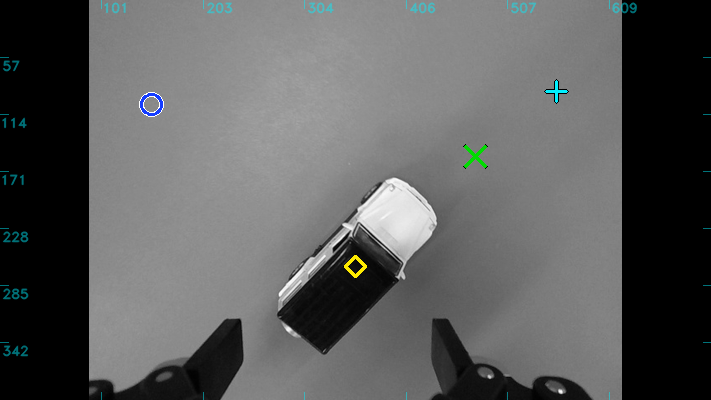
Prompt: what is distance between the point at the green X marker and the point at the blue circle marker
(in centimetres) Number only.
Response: 24.1

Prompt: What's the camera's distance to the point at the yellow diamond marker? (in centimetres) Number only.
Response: 20.1

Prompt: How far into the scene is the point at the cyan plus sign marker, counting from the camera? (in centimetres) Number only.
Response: 23.9

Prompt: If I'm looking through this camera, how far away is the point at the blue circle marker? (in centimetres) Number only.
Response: 23.0

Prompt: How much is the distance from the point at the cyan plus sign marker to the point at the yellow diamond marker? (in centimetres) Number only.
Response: 19.7

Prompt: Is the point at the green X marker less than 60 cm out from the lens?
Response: Yes

